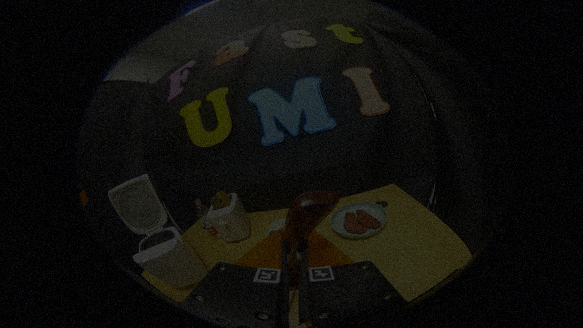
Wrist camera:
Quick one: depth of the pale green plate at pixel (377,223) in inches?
14.6 inches

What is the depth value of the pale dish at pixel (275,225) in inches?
21.7 inches

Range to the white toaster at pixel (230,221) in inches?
18.7 inches

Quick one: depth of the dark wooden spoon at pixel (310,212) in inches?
3.4 inches

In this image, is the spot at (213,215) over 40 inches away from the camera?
no

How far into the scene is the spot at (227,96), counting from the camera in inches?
24.1 inches

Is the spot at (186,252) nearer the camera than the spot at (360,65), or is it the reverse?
the spot at (186,252)

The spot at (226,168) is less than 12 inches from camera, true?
no

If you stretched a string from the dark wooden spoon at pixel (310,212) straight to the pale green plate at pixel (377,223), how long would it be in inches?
16.5 inches

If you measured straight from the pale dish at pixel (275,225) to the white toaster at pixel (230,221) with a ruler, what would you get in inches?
7.2 inches

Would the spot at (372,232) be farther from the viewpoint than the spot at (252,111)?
no

